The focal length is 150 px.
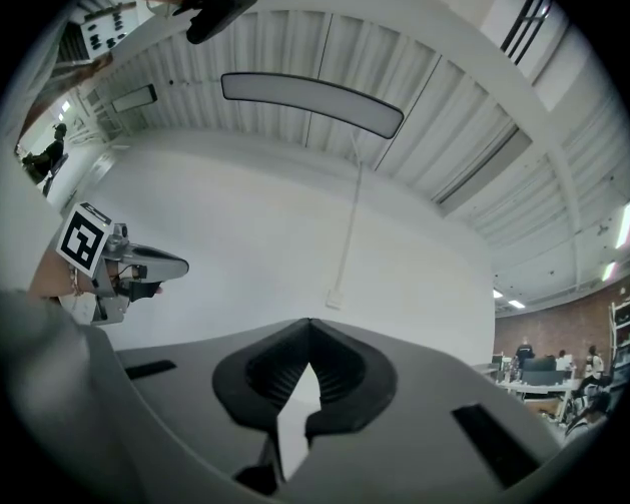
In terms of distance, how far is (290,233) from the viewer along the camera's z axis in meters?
0.907

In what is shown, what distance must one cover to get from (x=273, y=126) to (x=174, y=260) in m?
1.551

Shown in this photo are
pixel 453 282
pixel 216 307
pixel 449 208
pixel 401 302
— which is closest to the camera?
pixel 216 307

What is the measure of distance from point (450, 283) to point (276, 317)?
4.476ft

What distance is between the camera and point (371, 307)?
840 millimetres

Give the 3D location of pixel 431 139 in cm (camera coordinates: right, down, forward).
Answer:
(93.2, -88.9, 85.8)

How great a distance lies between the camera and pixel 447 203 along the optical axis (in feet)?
4.110

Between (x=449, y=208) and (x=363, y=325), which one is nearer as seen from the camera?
(x=363, y=325)

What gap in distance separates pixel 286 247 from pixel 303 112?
1.148 m

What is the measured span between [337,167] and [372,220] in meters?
0.577

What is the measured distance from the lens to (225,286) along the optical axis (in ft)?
2.390

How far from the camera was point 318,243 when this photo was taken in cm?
91.7

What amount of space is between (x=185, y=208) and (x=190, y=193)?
136 mm

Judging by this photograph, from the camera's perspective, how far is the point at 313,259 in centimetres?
87.8

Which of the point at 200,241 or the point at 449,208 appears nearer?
the point at 200,241

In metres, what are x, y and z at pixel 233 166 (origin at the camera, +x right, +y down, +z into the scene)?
(-0.647, -0.676, 1.023)

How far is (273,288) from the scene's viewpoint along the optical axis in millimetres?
779

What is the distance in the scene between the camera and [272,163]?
109.7 cm

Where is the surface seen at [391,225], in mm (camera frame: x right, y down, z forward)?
(586, -198, 1085)

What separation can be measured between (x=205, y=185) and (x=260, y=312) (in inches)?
38.29

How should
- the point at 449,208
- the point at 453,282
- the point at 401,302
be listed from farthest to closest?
the point at 449,208 → the point at 453,282 → the point at 401,302

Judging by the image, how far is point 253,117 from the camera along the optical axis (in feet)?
3.589
